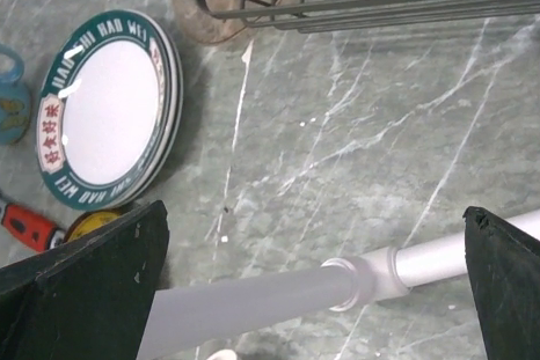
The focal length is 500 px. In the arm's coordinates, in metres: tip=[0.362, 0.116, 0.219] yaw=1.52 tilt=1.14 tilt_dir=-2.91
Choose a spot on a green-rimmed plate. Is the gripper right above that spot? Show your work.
Green-rimmed plate: at (107, 118)
Spot straight below the gripper: (492, 233)
Error right in the picture ≈ -0.372 m
Error up in the picture ≈ 0.121 m
Picture right, in the arm's axes = (cos(yaw), sin(yaw)) = (cos(1.52), sin(1.52)) = (0.051, 0.999)
Picture up, in the arm's axes = (-sin(yaw), cos(yaw)) = (-0.999, 0.051)
Move = error right · picture right + error up · picture up = -0.372 · (0.051, 0.999) + 0.121 · (-0.999, 0.051) = (-0.140, -0.365) m
New position = tip + move = (0.362, 0.116) + (-0.140, -0.365) = (0.222, -0.249) m
Length of the move = √((-0.140)² + (-0.365)²) = 0.391 m
Lined up (within 0.02 m)? 0.391 ≥ 0.02, so no
